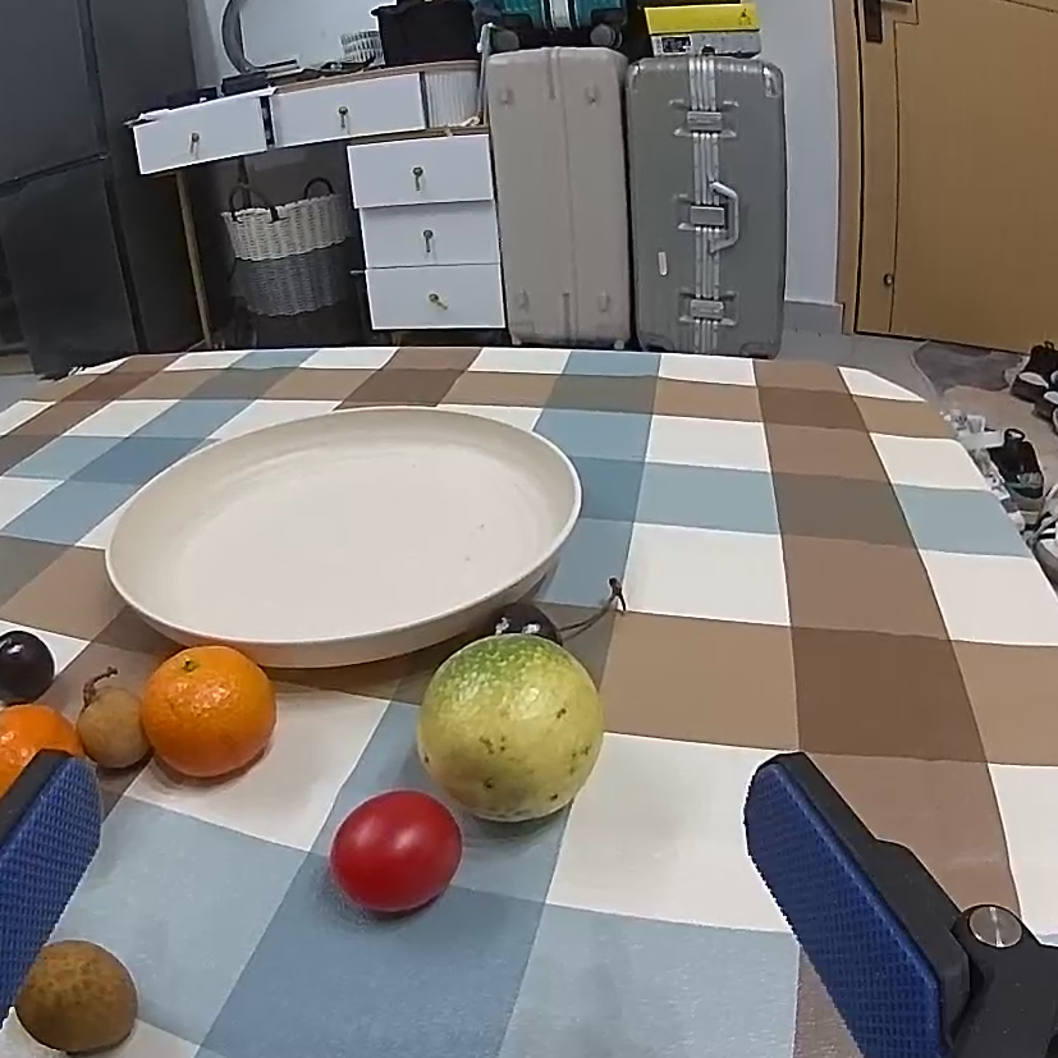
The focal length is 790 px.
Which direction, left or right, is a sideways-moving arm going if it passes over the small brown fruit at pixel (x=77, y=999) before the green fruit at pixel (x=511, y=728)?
right
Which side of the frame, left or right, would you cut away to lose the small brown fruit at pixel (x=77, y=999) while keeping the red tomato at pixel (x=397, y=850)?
left
